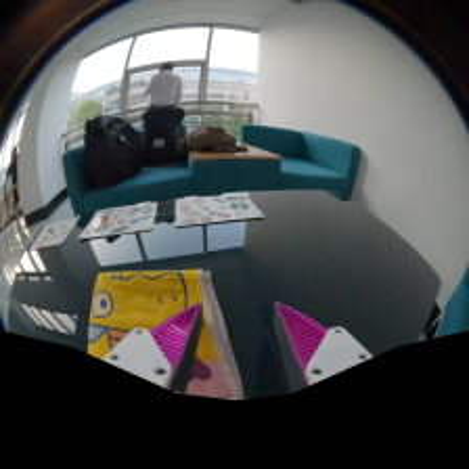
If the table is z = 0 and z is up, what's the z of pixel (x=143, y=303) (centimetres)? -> Relative to the table, the height of pixel (x=143, y=303) is 3.0 cm.
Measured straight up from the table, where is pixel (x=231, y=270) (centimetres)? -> Relative to the table, the height of pixel (x=231, y=270) is 0.0 cm.
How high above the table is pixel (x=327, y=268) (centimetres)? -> Measured up from the table, pixel (x=327, y=268) is at 0.0 cm.
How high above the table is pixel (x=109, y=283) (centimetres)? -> Relative to the table, the height of pixel (x=109, y=283) is 3.6 cm.
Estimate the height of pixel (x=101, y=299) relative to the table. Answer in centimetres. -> Relative to the table, the height of pixel (x=101, y=299) is 3.3 cm.
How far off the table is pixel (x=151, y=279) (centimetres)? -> Measured up from the table, pixel (x=151, y=279) is at 3.7 cm.
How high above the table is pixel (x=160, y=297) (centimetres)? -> Measured up from the table, pixel (x=160, y=297) is at 2.9 cm.
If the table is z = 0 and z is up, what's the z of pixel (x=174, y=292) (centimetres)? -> Pixel (x=174, y=292) is 2.8 cm above the table.
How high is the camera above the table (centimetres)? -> The lens's height over the table is 21.0 cm.
